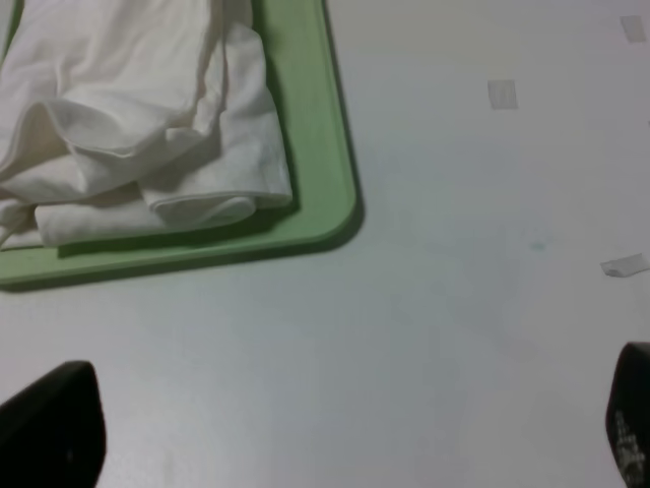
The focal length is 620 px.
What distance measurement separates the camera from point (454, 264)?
15.81 inches

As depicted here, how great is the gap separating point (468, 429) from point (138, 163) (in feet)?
0.827

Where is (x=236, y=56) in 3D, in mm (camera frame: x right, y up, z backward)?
(-68, 141, -474)

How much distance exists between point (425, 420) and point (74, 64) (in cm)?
36.6

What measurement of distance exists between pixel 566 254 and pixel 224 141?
0.785ft

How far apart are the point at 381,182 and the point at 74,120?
0.677ft

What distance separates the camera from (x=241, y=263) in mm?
411

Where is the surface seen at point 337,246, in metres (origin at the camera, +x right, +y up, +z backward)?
(0.009, -0.004, -0.414)

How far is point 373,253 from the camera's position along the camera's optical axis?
40.9 centimetres

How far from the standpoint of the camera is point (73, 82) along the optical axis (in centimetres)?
47.2

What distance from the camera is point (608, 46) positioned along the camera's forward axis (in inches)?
19.53

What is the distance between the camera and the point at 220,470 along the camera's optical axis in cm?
34.4

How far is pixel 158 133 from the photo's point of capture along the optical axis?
0.388 metres

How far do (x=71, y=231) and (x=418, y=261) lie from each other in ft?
0.766

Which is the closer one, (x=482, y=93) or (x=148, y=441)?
(x=148, y=441)

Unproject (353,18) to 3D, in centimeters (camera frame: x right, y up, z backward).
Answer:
(2.5, 18.8, -52.8)

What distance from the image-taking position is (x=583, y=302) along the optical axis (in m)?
0.383

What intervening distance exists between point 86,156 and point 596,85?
14.62 inches

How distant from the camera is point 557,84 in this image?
0.478 meters

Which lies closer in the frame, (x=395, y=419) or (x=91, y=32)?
(x=395, y=419)
